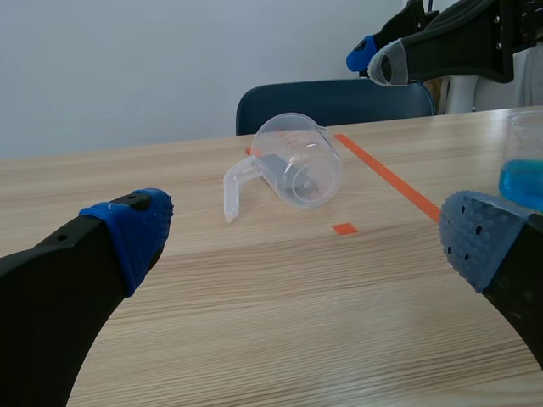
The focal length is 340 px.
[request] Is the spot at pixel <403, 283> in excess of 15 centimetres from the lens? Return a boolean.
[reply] True
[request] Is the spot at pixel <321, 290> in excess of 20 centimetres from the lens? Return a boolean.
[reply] True
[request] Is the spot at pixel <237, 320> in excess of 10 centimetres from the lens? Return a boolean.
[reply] True
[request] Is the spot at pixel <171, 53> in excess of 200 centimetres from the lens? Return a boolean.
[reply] False
